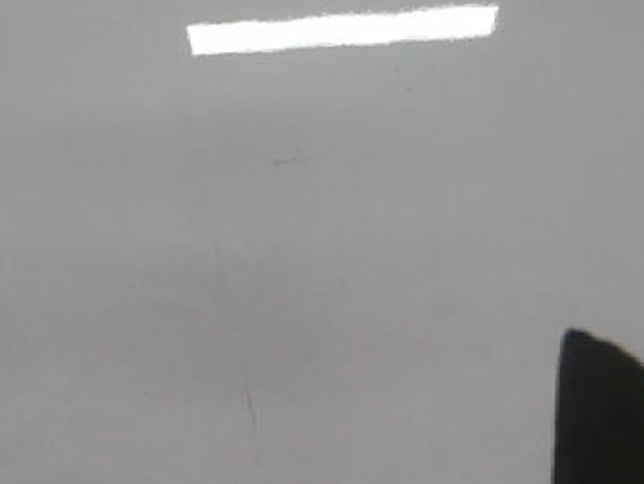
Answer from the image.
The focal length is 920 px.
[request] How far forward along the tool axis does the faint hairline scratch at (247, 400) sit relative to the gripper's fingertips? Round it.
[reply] Roughly 19cm.
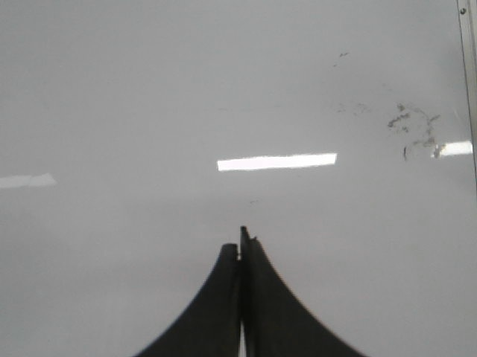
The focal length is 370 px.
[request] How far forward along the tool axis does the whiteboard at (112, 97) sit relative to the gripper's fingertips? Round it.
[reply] Roughly 29cm.
